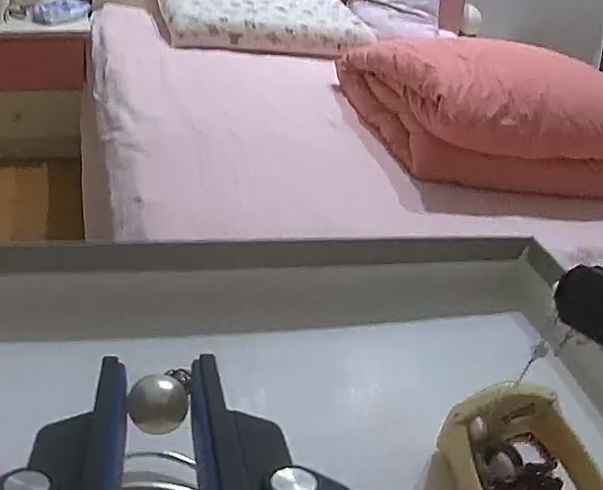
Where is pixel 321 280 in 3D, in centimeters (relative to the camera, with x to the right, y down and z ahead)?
(1.0, 1.6, 26.9)

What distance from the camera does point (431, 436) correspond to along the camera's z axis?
0.736 feet

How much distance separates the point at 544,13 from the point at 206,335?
9.199 feet

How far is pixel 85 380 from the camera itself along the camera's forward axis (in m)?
0.206

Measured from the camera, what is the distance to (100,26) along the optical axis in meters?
1.600

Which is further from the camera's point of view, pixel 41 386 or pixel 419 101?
pixel 419 101

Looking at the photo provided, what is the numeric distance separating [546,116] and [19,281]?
1.142 metres

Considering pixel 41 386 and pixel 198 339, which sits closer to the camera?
pixel 41 386

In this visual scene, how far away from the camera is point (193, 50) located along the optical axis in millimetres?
1532

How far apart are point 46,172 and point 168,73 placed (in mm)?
610

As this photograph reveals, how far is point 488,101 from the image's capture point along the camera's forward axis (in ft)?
3.559

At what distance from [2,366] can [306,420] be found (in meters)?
0.121

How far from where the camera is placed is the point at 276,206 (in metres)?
0.962

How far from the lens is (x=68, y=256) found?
8.81 inches

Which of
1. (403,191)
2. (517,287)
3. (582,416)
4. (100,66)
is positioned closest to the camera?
(582,416)

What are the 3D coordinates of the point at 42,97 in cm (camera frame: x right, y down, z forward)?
(-77.9, -46.1, 160.3)

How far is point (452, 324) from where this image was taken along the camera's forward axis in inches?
11.29

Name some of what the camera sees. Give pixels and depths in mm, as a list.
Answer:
- grey tray [217, 259]: 250 mm
- pearl pendant [157, 404]: 116 mm
